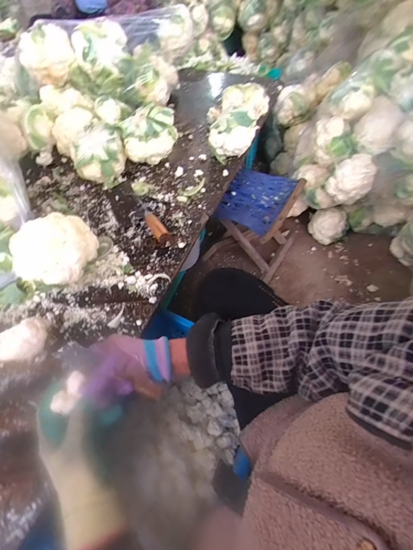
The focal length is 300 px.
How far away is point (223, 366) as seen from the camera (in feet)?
1.408

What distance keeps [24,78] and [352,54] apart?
6.254ft

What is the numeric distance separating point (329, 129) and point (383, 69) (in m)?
0.408

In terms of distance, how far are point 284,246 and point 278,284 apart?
0.556 feet

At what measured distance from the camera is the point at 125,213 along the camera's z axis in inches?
31.75

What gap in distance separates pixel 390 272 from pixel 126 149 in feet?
3.427

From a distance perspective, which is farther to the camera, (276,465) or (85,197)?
(85,197)

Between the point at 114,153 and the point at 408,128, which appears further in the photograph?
the point at 408,128

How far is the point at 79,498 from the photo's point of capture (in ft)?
1.123

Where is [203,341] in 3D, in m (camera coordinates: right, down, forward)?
(-0.005, 0.096, 0.432)

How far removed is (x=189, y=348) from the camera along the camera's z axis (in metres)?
0.427

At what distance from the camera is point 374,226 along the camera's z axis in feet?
3.974

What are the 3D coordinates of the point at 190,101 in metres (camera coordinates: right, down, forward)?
(-0.075, -0.820, 1.402)

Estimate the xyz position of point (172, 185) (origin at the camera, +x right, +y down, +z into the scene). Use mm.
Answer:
(-105, -276, 910)

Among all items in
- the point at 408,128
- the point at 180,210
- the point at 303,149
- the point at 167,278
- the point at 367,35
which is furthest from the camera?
the point at 367,35

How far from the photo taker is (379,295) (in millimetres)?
1070

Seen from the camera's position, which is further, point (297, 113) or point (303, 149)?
point (297, 113)

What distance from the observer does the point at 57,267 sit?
23.45 inches

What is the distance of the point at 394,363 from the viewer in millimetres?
238

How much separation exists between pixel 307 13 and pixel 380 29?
720 millimetres

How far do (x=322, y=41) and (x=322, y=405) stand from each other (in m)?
2.644

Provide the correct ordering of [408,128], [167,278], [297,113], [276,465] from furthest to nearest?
[297,113], [408,128], [167,278], [276,465]

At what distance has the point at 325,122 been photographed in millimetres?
1062
